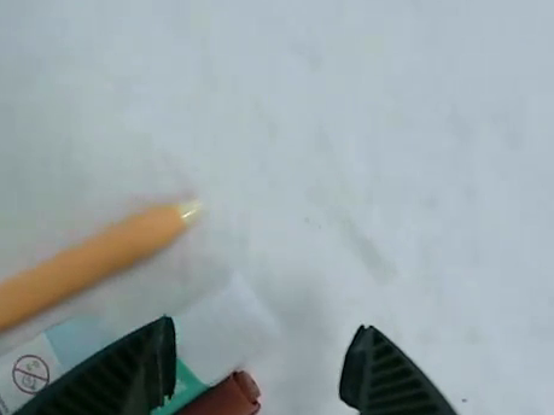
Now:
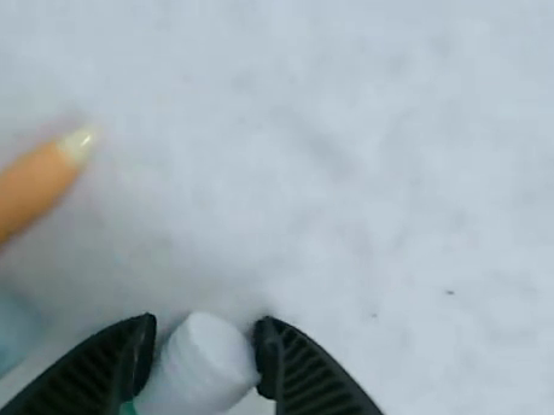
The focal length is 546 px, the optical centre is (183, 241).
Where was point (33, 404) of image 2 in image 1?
on the gripper
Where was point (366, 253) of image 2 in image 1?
hidden
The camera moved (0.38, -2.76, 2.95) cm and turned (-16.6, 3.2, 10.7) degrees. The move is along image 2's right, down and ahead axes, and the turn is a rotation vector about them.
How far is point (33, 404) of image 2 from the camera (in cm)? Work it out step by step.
Same point in image 1: it moves with the camera, so can't triangulate
Estimated depth ~ 9.8 cm
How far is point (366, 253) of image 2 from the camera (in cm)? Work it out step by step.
Same point in image 1: hidden, so can't triangulate
Estimated depth ~ 13.1 cm
